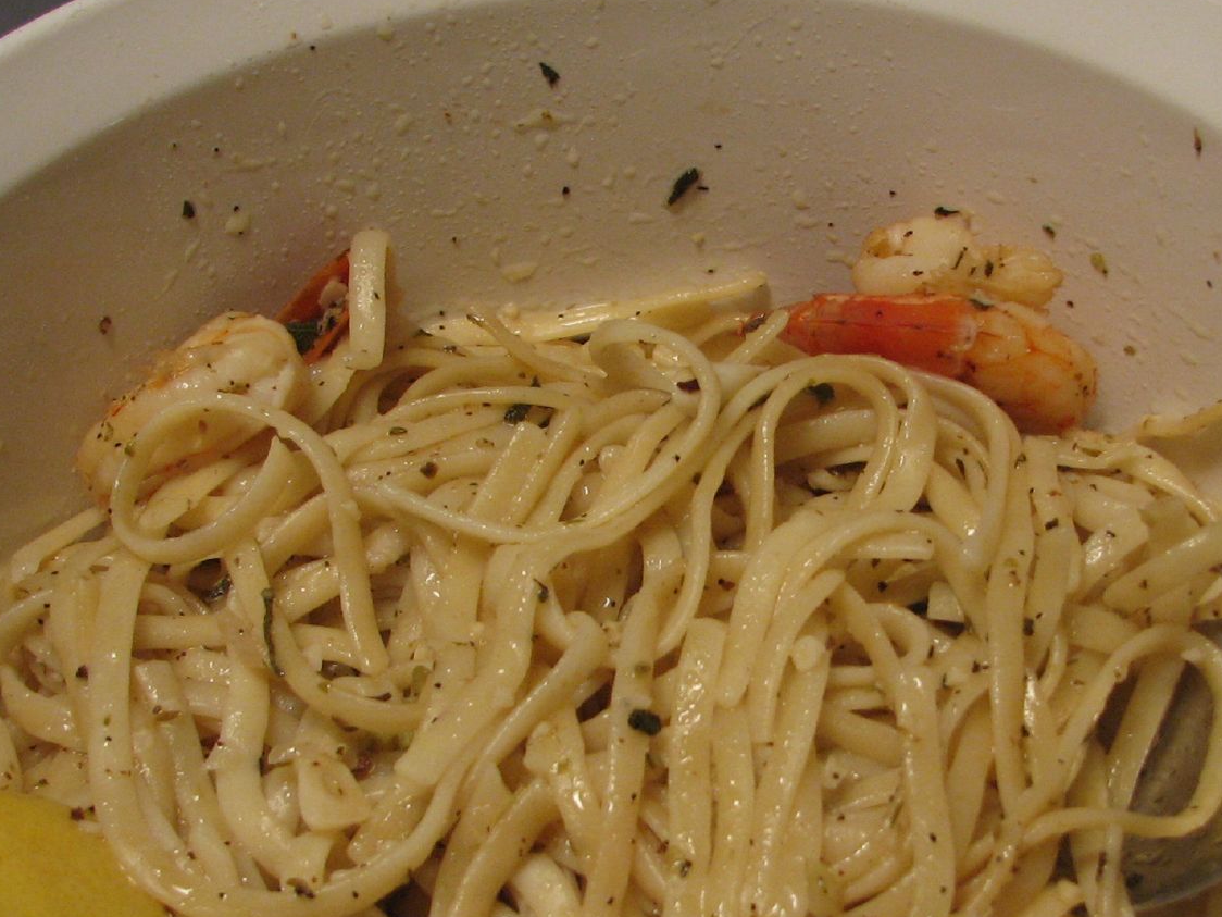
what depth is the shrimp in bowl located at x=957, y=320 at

27.3 centimetres

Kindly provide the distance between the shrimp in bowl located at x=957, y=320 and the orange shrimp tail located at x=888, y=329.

1.0 centimetres

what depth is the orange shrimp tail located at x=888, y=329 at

27.6 centimetres

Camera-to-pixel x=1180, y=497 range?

27.0 centimetres

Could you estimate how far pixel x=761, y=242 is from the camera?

29.8 centimetres

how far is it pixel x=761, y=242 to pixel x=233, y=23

8.3 centimetres

